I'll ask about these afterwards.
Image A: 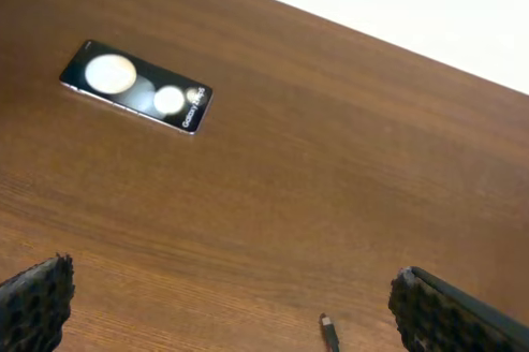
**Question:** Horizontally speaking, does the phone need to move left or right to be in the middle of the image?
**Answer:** right

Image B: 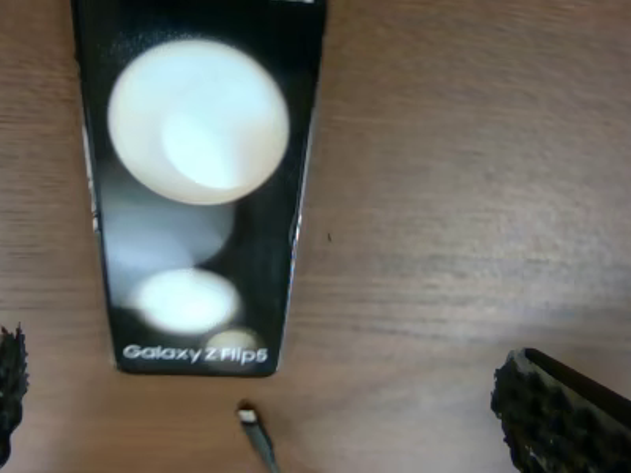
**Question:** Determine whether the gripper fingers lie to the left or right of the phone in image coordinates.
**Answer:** right

